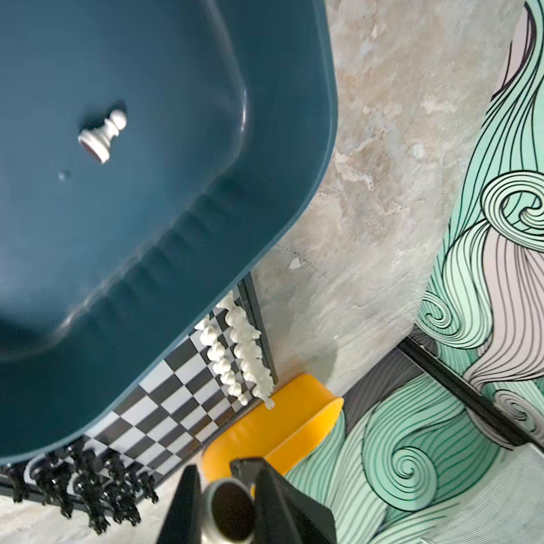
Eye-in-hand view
How far to the left or right of where the gripper is pointing is the pawn at pixel (105, 136)? Use a full sentence.

Relative to the jaws, the side-to-side position of the pawn at pixel (105, 136) is 5.6 cm left.

By how much should the gripper move forward to bring its tips level with the pawn at pixel (105, 136)? Use a full sentence.

Along the gripper's pointing direction, the pawn at pixel (105, 136) lies ahead of the fingertips by 12.5 cm.

Homework: given the wrist camera view, must the robot's hand move up or down to point directly at the pawn at pixel (105, 136)? Use a full sentence.

For the fingers to point right at the pawn at pixel (105, 136), the wrist-cam view says move up.

